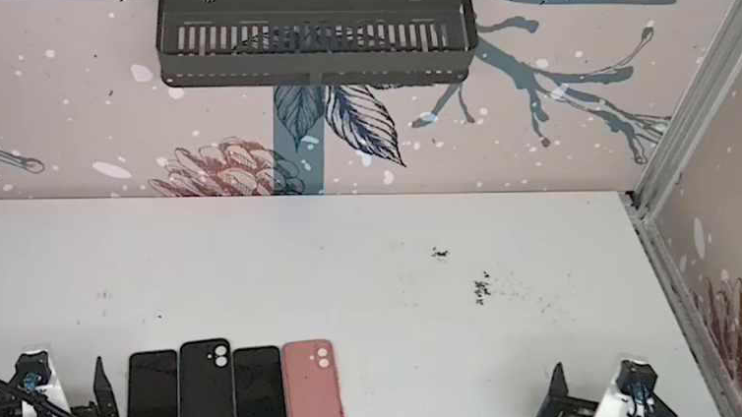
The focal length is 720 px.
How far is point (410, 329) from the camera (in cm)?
109.6
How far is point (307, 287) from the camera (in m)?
1.129
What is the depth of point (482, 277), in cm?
114.4
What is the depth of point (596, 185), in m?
1.275
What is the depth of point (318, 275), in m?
1.153
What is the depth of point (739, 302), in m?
1.039
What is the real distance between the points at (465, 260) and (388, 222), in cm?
15.1
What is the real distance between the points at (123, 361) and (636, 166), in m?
0.929
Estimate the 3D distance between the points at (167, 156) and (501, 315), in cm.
61.1
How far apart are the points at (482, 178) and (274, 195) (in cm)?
37.4
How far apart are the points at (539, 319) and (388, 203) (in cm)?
32.9
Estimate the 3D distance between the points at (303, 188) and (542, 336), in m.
0.473
